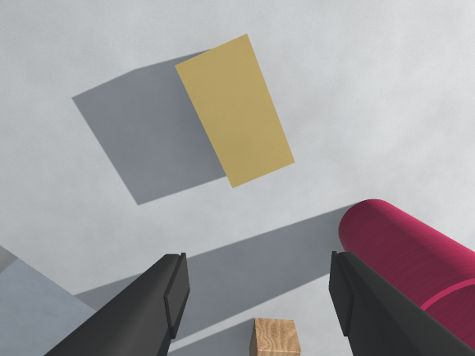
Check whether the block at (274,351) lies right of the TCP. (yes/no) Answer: Yes
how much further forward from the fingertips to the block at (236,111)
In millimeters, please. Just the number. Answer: 94
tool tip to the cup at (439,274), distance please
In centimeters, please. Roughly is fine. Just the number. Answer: 8
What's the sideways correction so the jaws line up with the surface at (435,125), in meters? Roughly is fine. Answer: right 0.12
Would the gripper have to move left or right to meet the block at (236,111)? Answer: left
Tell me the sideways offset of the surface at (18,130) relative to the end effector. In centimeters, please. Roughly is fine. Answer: left 15
